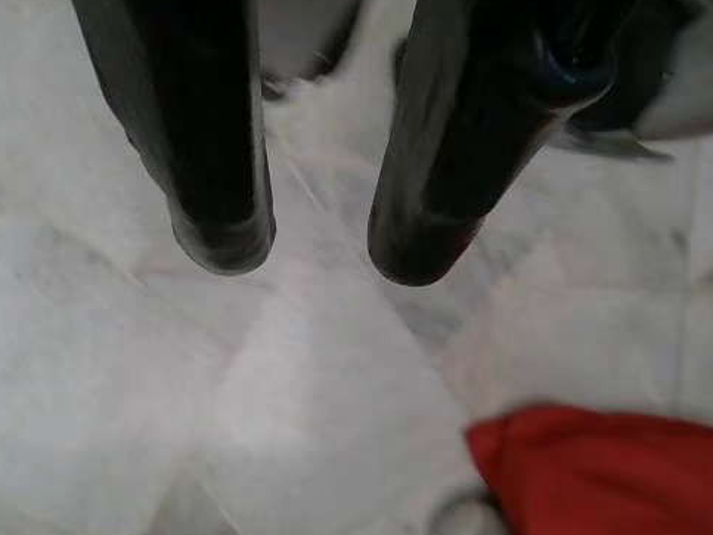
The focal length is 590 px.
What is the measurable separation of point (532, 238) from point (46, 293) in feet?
1.80

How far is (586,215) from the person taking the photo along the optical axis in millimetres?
751

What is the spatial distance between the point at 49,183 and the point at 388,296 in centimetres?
37.5

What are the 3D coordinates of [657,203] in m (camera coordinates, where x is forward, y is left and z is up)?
(0.793, -0.391, 0.083)

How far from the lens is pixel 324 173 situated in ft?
2.11

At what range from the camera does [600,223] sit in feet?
2.49

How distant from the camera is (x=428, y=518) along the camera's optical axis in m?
0.69

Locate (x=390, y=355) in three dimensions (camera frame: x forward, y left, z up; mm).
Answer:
(667, -38, -100)

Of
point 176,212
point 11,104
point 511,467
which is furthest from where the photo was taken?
point 511,467

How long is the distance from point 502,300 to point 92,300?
0.46m

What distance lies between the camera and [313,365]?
64.4 centimetres

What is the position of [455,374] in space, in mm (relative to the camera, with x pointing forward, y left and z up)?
(691, -115, -126)

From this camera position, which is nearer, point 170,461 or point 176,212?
point 176,212

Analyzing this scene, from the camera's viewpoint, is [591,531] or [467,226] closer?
[467,226]

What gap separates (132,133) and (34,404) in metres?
0.61

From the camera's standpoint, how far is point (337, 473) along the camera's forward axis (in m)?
0.66

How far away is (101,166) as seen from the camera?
22.97 inches

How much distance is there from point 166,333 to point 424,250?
0.56 m

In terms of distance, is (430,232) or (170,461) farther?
(170,461)

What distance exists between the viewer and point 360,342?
65.7 cm

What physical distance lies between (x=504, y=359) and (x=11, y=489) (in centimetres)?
56.2

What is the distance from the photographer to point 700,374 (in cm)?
82.8

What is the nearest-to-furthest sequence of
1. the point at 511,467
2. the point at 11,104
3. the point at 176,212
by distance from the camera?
the point at 176,212 < the point at 11,104 < the point at 511,467
